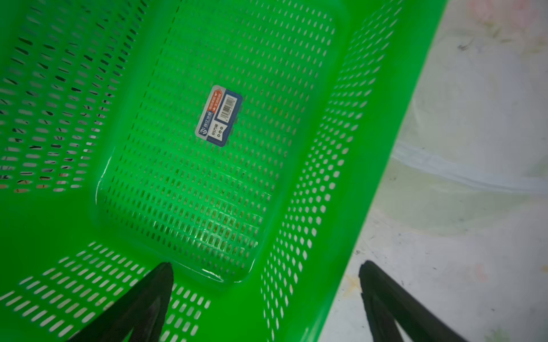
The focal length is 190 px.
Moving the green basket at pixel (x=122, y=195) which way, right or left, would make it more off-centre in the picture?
left
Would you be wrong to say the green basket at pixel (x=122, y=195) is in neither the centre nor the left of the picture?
yes
